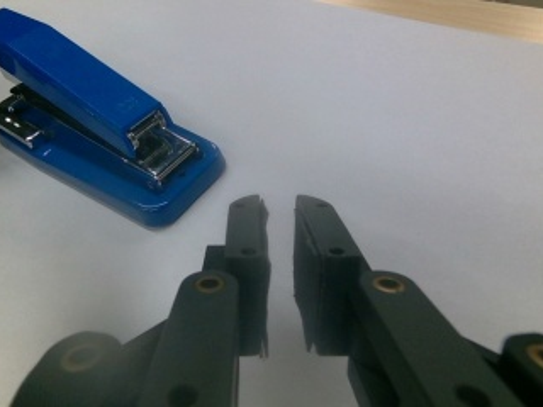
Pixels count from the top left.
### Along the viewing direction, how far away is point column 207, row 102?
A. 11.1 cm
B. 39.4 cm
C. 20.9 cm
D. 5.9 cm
C

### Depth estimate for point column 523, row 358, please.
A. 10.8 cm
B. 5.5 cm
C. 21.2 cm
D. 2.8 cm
B

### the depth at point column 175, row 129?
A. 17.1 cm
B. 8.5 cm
A

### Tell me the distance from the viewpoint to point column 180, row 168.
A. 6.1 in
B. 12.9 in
A

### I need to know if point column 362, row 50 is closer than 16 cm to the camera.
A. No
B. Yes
A

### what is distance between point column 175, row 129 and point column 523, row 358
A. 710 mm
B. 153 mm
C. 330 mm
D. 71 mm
B

